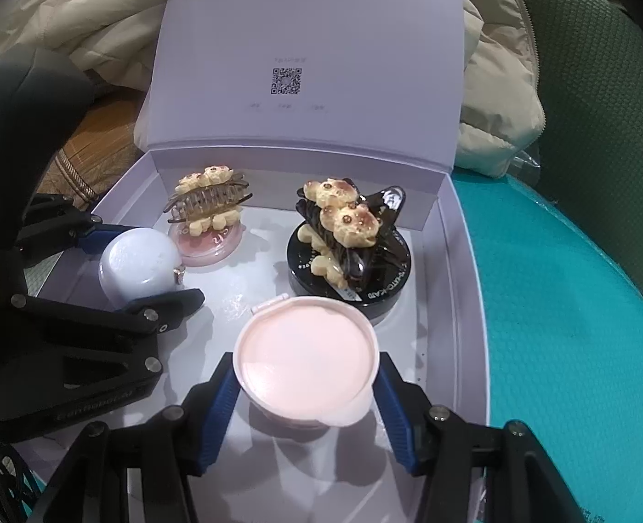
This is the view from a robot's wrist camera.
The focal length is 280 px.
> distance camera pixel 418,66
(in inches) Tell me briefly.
The camera sees pixel 418,66 at a depth of 5 inches.
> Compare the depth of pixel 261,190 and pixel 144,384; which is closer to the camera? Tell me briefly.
Between pixel 261,190 and pixel 144,384, the one more in the foreground is pixel 144,384.
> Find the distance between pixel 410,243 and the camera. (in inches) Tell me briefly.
In this image, the depth of pixel 410,243 is roughly 8 inches.
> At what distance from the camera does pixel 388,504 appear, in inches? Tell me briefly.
Pixel 388,504 appears at a camera distance of 4 inches.
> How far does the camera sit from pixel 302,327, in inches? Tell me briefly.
Pixel 302,327 sits 5 inches from the camera.
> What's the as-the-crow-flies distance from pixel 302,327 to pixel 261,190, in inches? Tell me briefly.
A straight line from pixel 302,327 to pixel 261,190 would be 5 inches long.
